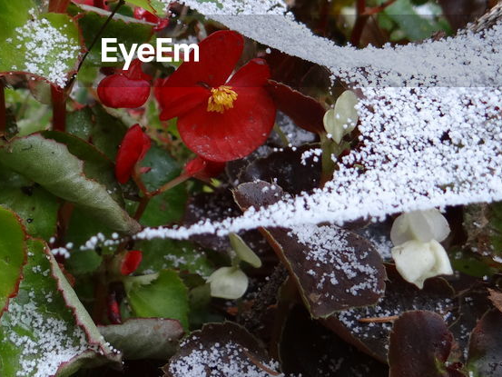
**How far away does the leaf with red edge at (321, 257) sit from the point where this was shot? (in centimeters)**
21.2 centimeters

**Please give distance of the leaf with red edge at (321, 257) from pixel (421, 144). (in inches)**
1.4 inches

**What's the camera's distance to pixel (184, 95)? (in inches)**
8.9 inches

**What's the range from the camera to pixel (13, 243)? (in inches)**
7.7 inches

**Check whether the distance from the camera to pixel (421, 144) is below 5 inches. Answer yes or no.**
no

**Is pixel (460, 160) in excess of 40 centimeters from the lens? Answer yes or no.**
no

